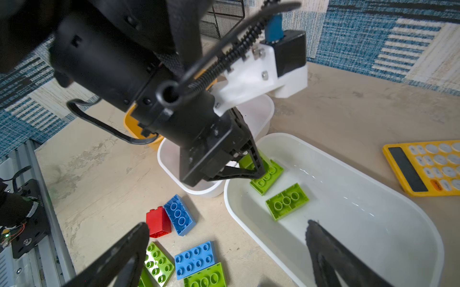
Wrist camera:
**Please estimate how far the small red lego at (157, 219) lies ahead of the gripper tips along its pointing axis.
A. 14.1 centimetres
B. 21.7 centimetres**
A.

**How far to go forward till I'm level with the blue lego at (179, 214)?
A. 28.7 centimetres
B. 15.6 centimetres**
B.

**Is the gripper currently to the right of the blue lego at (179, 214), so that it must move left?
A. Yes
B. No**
A.

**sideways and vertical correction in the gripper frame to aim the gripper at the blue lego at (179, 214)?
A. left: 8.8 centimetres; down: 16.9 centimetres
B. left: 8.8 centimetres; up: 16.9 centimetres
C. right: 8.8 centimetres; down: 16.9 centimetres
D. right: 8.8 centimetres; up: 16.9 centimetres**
A.

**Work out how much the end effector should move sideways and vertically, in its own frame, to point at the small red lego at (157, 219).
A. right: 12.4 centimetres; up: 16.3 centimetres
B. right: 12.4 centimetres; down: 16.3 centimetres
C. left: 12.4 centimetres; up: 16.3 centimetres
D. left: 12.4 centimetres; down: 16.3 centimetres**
D.

